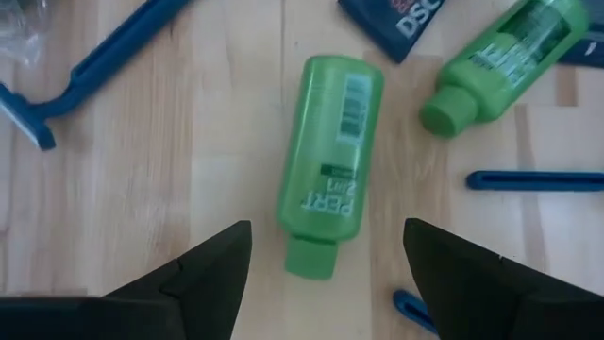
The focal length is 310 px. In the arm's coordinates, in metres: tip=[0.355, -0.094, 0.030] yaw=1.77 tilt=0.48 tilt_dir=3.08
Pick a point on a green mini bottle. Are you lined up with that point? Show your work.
Green mini bottle: at (327, 162)
Spot straight below the gripper: (322, 223)
Gap right in the image ~ 0.002 m
Gap up in the image ~ 0.026 m
Image right, in the arm's axes = (cos(yaw), sin(yaw)) = (cos(1.77), sin(1.77)) = (-0.198, 0.980)
Image up, in the arm's axes = (-sin(yaw), cos(yaw)) = (-0.980, -0.198)
Move = gap right * image right + gap up * image up = 0.002 * (-0.198, 0.980) + 0.026 * (-0.980, -0.198) = (-0.026, -0.003) m
New position = tip + move = (0.355, -0.094) + (-0.026, -0.003) = (0.329, -0.097) m
Distance to move = sqrt((-0.026)**2 + (-0.003)**2) = 0.026 m
Lined up (within 0.02 m)? 0.026 >= 0.02, so no
